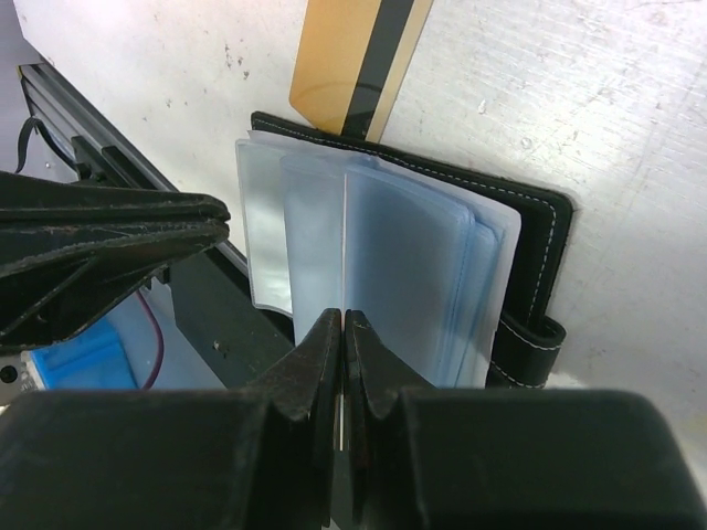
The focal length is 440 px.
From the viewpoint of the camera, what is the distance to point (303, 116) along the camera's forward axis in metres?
0.192

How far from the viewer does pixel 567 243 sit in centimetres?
12.7

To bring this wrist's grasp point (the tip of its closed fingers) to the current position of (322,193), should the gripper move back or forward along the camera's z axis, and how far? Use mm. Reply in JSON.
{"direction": "forward", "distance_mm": 19}

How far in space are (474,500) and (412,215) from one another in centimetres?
11.7

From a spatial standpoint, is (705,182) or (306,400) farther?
(705,182)

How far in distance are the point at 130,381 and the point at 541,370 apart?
30.03 inches

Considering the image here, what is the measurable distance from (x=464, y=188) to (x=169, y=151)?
248mm

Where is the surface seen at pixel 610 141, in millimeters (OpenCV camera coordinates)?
(66, -31, 110)

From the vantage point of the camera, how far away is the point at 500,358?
14.5 cm

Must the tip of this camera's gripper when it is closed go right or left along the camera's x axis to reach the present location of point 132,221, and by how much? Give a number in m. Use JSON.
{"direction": "left", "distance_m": 0.061}

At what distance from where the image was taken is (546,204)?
4.84 inches

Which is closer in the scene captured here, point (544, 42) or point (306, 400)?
point (306, 400)

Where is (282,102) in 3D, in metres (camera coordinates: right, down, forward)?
(-0.032, -0.074, 0.199)

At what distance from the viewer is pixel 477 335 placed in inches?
5.59

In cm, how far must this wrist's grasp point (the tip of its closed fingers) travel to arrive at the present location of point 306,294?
5.4

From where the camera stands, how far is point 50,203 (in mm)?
116

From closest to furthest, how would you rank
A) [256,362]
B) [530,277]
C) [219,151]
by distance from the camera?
1. [530,277]
2. [219,151]
3. [256,362]

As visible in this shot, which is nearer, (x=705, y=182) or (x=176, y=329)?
(x=705, y=182)

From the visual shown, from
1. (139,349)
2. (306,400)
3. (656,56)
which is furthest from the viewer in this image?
(139,349)

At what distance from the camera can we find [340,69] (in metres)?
0.167

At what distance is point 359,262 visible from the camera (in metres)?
0.165

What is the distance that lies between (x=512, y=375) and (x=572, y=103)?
0.086m

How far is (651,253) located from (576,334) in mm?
34

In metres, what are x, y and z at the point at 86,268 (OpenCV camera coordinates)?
(-0.081, 0.002, 0.131)

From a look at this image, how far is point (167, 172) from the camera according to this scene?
329 millimetres

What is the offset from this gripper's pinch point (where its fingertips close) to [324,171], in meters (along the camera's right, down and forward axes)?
(-0.007, -0.053, 0.014)

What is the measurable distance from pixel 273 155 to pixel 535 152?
0.356ft
